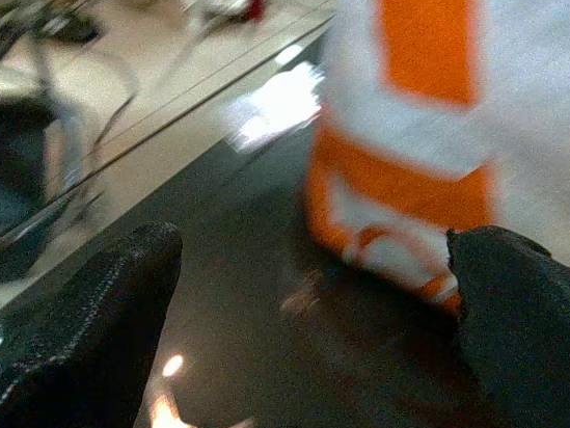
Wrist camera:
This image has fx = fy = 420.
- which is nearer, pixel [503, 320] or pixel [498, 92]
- The nearer one is pixel [503, 320].
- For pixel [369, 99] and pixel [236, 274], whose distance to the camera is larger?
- It's pixel [236, 274].
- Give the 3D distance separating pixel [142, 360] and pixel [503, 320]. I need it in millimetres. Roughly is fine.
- Somewhere around 69 millimetres.
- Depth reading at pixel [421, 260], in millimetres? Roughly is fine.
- The camera is 191 millimetres from pixel [421, 260].
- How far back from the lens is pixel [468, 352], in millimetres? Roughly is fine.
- That's 93 millimetres.
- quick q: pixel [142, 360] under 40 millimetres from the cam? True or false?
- False
